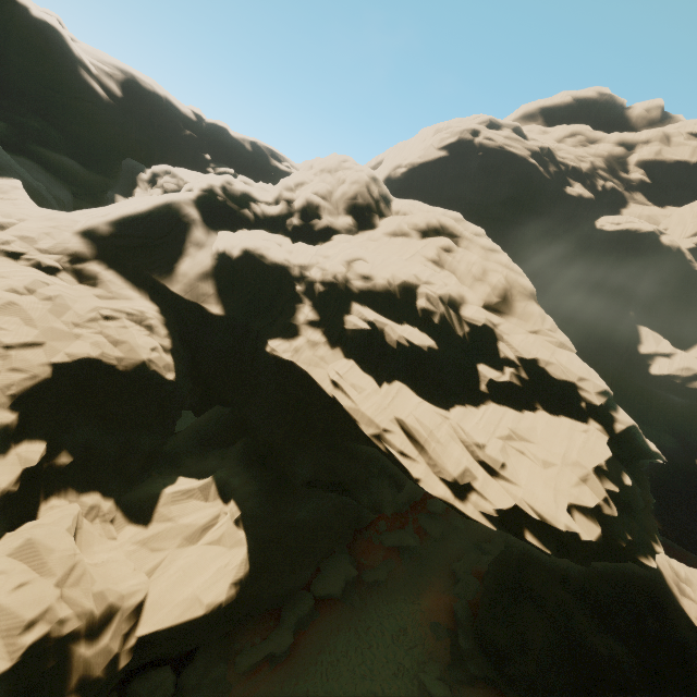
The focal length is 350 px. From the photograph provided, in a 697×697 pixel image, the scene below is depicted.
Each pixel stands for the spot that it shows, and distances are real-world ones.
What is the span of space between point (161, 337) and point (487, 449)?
19.0 meters

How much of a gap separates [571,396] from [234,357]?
66.0 ft

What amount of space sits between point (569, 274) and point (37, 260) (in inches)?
2668

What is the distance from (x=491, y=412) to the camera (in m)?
17.8

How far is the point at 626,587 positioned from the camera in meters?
21.8

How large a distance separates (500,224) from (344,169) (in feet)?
134

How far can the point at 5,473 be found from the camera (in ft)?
42.1

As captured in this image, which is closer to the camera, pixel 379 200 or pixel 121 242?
pixel 121 242

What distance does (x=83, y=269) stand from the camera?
68.3 ft

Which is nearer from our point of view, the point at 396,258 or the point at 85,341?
the point at 85,341

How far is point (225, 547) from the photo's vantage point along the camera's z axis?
17.2 m

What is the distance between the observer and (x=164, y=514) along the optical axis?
55.1 ft

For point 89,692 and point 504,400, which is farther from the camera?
point 504,400

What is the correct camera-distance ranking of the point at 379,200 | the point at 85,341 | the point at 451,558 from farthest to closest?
1. the point at 451,558
2. the point at 379,200
3. the point at 85,341

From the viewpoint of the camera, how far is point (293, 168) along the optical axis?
64750 mm

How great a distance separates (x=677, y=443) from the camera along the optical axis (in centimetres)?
4475

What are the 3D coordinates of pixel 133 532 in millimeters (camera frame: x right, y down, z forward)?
(-9697, 8273, 15711)

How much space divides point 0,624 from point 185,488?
8.05 m

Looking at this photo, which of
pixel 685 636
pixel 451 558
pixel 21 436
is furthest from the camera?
pixel 451 558

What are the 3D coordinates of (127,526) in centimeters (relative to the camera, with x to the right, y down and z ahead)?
(-998, 806, 1577)

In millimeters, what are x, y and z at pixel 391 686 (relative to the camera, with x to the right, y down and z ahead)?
(2384, 18739, 19312)

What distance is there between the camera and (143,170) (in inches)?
1455

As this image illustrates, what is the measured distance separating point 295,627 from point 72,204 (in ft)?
128
